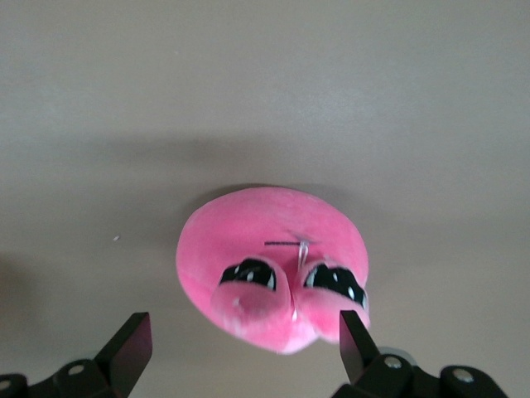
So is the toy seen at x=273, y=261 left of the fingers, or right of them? right
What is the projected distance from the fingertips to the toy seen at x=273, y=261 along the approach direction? 78 millimetres
